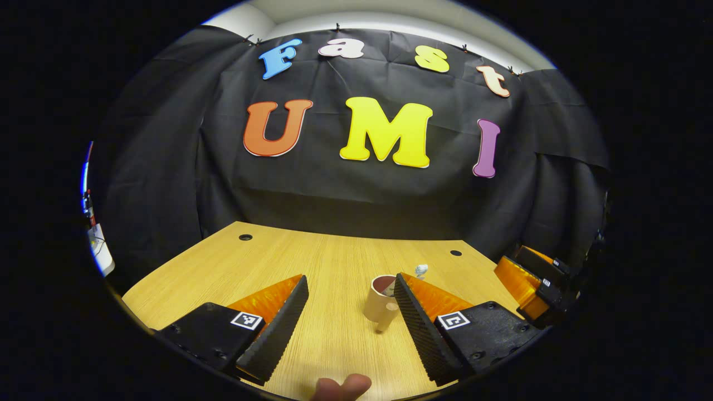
Compute the depth of the cup near <381, 301> in camera coordinates. [mm]
=> 259 millimeters, roughly.
Compute the depth of point <342, 306> in camera coordinates. [mm]
=> 317 millimeters, roughly.
Compute the depth of point <286, 244> in camera coordinates. [mm]
=> 563 millimeters, roughly.
Compute the depth of point <475, 226> in camera coordinates. [mm]
=> 683 millimeters, roughly.
Compute the depth of point <362, 231> in camera coordinates. [mm]
=> 700 millimeters, roughly.
Compute the depth of point <277, 210> in camera coordinates. [mm]
=> 665 millimeters, roughly.
